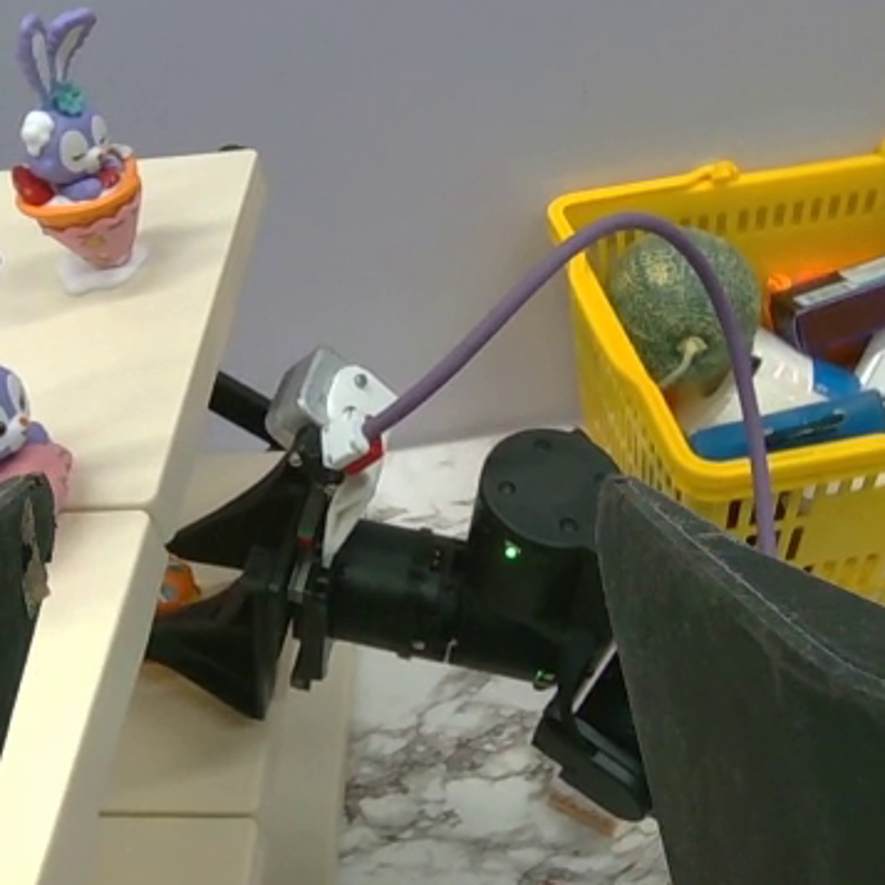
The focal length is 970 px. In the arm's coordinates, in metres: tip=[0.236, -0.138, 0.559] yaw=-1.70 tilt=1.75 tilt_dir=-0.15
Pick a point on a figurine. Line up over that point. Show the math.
Figurine: at (78, 184)
Spot straight below the gripper: (381, 851)
Error right in the image ≈ -0.111 m
Error up in the image ≈ 0.239 m
Image right, in the arm's axes = (cos(yaw), sin(yaw)) = (cos(-1.70), sin(-1.70)) = (-0.129, -0.992)
Image up, in the arm's axes = (-sin(yaw), cos(yaw)) = (0.992, -0.129)
Move = error right × image right + error up × image up = -0.111 × (-0.129, -0.992) + 0.239 × (0.992, -0.129) = (0.251, 0.079) m
Goal = tip + move = (0.236, -0.138) + (0.251, 0.079) = (0.487, -0.059) m
Length of the move = √(0.251² + 0.079²) = 0.263 m
Lined up before the move (within 0.02 m)? 0.263 ≥ 0.02, so no
